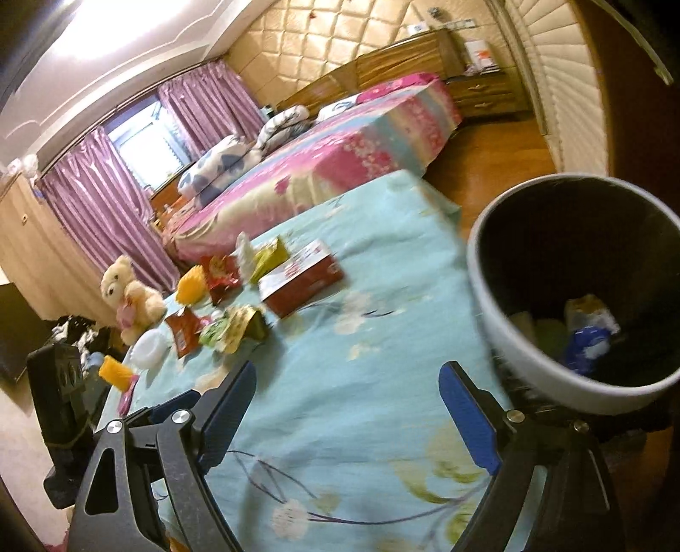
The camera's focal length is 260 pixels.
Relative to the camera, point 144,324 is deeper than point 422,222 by 29.6 cm.
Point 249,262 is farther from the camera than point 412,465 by 20.4 cm.
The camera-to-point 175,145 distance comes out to 242.2 cm.
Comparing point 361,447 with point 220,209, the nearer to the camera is point 361,447.
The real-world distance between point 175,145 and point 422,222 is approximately 358.3 cm.
